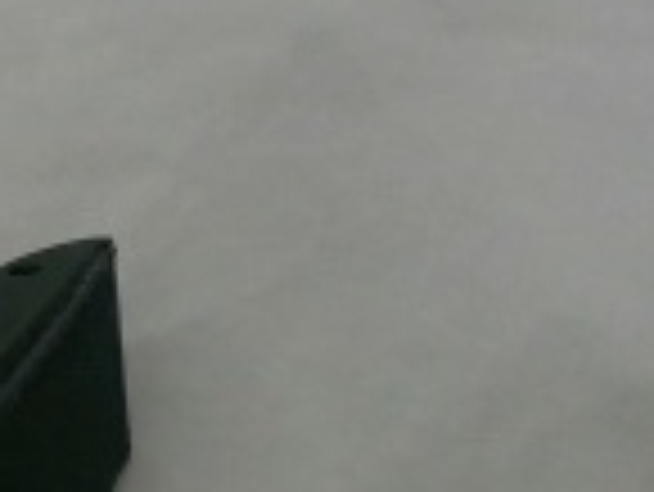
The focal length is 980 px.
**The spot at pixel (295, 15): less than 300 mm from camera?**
yes

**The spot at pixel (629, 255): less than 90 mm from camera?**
no

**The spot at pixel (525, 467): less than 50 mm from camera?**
no

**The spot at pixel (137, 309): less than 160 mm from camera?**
yes

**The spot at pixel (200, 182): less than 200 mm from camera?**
yes

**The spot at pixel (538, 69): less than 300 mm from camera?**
yes

